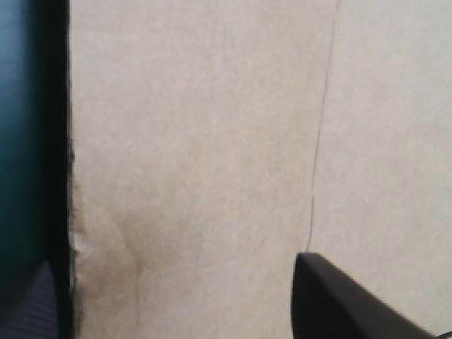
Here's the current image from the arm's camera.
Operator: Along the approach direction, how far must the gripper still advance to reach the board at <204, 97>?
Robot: 1.7 inches
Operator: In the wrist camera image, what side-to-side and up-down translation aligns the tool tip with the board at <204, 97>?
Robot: right 0.4 inches; up 1.5 inches
